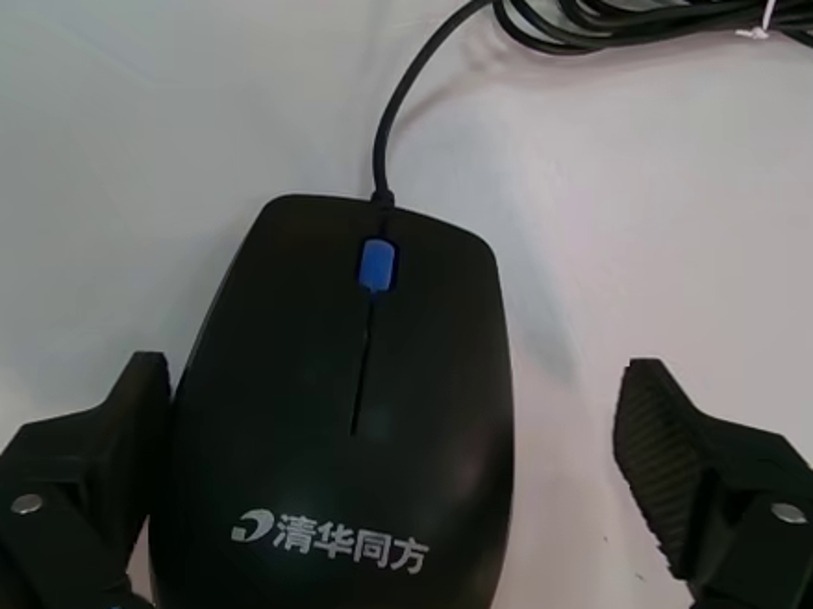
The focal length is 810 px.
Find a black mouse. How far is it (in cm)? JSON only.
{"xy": [334, 502], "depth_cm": 13.1}
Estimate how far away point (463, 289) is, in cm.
16.1
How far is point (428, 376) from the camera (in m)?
0.146
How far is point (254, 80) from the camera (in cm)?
21.5
